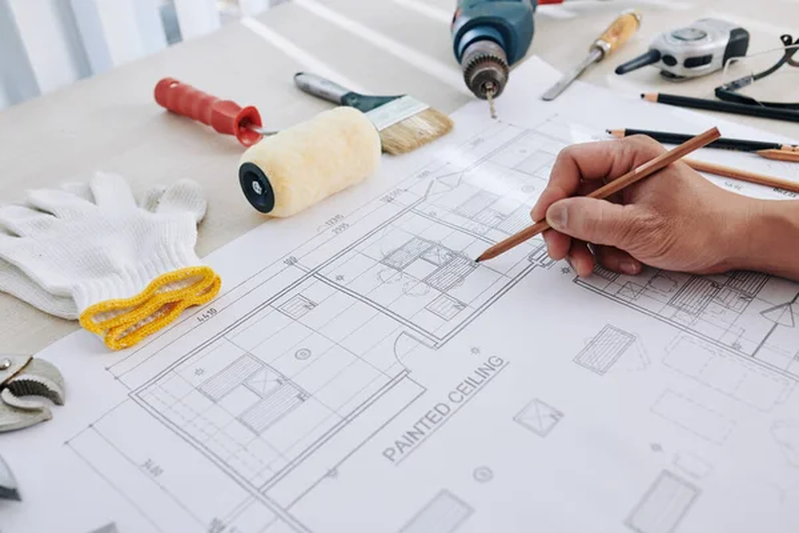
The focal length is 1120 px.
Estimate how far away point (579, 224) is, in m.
0.813
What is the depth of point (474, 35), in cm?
105.8
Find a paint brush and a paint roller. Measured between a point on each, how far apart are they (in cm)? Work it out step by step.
Paint brush: at (385, 113), depth ≈ 100.6 cm
Paint roller: at (285, 152), depth ≈ 88.1 cm
Offset across the image ≈ 9.0 cm
Depth offset = 100.6 − 88.1 = 12.5 cm
Straight-line distance = √(offset across the image² + depth offset²) = √(9.0² + 12.5²) = 15.4 cm
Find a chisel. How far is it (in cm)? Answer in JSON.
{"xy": [599, 49], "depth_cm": 109.1}
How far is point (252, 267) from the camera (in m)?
0.864
